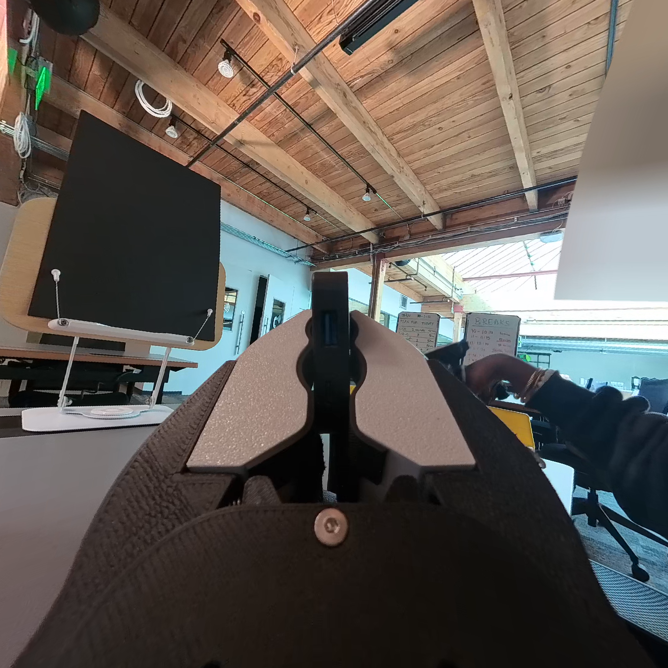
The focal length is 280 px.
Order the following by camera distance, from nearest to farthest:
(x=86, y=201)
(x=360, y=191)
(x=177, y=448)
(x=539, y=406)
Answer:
(x=177, y=448)
(x=539, y=406)
(x=86, y=201)
(x=360, y=191)

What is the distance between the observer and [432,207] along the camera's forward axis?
13.800 feet

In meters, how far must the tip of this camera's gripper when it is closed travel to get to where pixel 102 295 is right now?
0.543

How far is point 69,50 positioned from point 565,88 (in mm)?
4562

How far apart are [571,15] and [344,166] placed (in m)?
2.374

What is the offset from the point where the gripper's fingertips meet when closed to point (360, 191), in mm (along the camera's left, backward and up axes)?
(-402, -4135, 2165)

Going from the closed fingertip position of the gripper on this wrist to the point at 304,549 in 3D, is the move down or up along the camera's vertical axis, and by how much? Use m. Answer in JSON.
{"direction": "down", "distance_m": 0.046}

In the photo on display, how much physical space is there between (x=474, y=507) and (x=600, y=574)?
0.437 metres

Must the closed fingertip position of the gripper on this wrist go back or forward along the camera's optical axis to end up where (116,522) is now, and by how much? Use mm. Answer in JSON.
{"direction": "back", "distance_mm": 90}

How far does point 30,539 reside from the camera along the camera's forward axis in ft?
0.660

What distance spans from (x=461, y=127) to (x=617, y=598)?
148.34 inches

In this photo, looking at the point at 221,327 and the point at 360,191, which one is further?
the point at 360,191

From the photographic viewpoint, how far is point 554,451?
6.061 ft

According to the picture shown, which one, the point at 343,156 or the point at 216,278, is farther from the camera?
the point at 343,156

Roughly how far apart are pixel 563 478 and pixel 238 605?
651 mm

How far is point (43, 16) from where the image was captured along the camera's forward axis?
184.3 centimetres

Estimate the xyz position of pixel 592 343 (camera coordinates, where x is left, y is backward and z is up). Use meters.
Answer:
(-4.560, -4.948, -0.175)

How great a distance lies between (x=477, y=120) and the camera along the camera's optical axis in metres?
2.855

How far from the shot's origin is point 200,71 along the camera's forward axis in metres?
2.701

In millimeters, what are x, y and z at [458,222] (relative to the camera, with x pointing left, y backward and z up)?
(-2006, -4508, 1799)

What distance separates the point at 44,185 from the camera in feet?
15.859

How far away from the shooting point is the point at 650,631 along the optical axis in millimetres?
240

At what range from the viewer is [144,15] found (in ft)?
7.540

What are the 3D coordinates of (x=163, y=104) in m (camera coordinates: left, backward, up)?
(1.792, -2.944, 2.410)

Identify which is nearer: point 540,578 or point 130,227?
point 540,578

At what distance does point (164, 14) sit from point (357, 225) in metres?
3.188

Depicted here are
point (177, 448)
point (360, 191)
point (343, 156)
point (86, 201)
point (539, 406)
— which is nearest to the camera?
point (177, 448)
